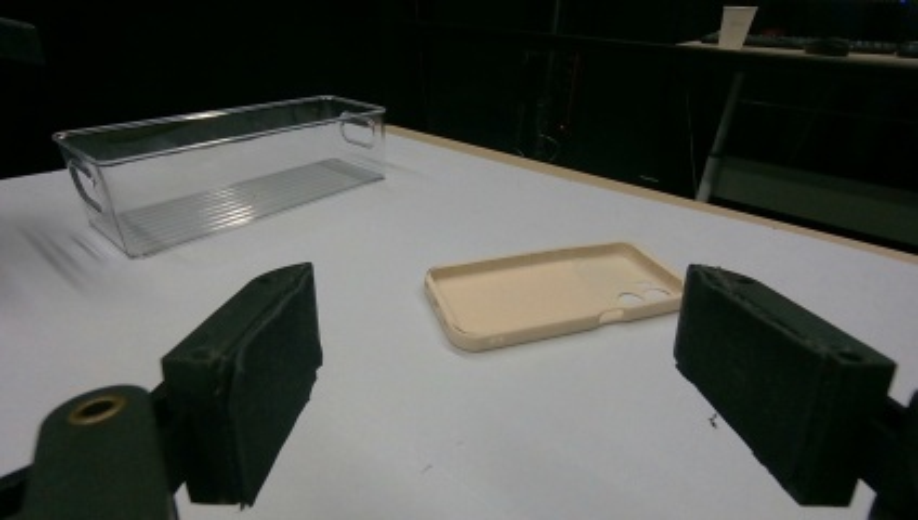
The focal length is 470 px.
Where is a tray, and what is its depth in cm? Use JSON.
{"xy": [182, 176], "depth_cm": 34.8}
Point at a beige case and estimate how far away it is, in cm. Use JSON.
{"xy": [507, 300], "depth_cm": 31.0}
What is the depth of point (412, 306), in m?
0.300
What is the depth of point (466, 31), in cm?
133.3
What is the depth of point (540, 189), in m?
0.496
